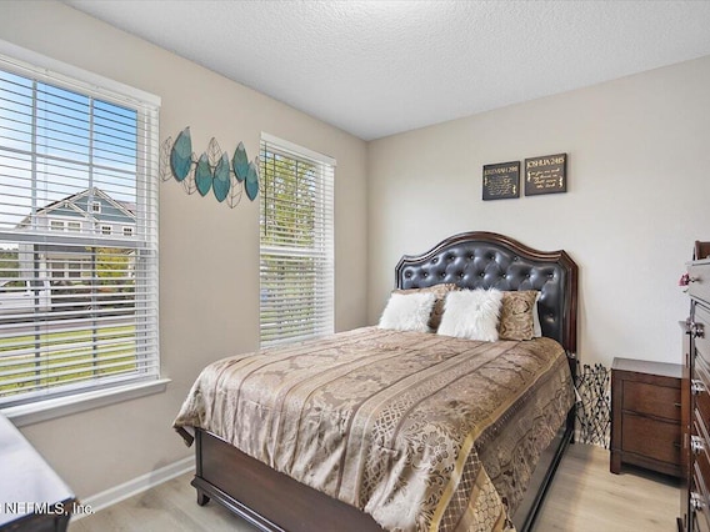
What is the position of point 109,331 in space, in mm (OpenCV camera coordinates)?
(-1427, 381, 2150)

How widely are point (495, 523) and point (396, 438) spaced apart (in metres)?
0.38

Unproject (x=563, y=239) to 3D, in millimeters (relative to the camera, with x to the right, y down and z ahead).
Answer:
(1647, -213, 2937)

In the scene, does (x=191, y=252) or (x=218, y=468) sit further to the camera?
(x=191, y=252)

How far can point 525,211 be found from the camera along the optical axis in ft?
10.2

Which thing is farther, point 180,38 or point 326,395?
point 180,38

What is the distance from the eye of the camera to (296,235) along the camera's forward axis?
11.1 ft

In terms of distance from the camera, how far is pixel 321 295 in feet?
11.9

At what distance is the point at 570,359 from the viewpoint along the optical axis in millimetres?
2786

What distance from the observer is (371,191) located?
13.5ft

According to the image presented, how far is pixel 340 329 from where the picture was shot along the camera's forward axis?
3736 mm

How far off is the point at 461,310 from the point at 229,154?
2098 mm

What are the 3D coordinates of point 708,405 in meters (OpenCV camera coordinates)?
(1.00, 0.39, 1.05)

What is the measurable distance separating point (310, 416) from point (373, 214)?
290cm

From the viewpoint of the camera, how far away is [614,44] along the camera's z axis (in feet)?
7.49

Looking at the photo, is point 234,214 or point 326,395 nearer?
point 326,395

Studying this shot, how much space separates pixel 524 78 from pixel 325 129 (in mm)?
1763

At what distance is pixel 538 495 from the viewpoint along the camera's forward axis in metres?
1.86

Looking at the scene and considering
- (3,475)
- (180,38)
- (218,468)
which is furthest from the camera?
(180,38)

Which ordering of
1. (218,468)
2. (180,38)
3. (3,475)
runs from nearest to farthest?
(3,475) → (218,468) → (180,38)

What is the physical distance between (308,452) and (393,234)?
9.04 feet

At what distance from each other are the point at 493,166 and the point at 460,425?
8.49 feet

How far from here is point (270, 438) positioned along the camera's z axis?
1.58m
